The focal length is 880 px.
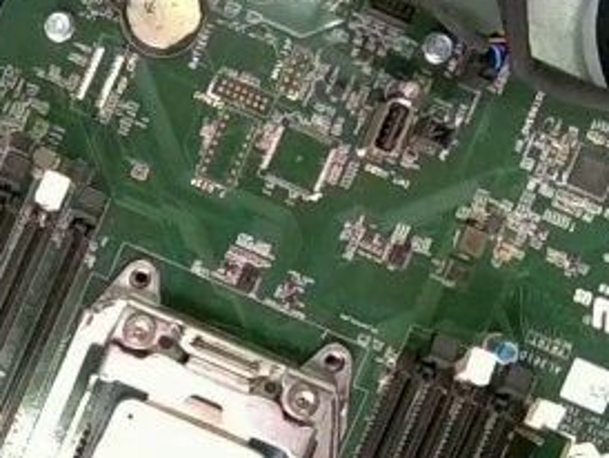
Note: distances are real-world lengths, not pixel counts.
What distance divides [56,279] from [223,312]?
0.045 metres

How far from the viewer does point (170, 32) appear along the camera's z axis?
0.224m

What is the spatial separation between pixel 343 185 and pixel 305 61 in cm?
3.5

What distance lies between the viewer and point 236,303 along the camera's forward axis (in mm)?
235

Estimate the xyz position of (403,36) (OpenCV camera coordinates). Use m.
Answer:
(0.026, -0.051, 0.242)

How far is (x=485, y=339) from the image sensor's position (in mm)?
247

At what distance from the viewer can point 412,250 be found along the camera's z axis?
243mm

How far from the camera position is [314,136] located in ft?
0.780

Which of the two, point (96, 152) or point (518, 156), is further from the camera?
point (518, 156)

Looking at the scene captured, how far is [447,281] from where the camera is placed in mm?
245

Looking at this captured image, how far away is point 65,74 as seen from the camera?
0.225 meters

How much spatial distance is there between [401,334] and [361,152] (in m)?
0.050

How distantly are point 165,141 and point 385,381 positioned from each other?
0.284 ft

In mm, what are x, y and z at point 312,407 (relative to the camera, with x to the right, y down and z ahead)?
(1, 46, 232)

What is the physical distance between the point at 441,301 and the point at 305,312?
3.7cm

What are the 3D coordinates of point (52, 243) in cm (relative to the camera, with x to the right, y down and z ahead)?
(-6.5, 0.4, 22.3)

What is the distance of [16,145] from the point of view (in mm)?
223

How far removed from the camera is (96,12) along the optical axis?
0.226 m

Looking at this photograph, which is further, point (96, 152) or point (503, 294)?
point (503, 294)

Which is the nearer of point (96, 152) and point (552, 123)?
point (96, 152)

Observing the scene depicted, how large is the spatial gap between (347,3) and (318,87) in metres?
0.024
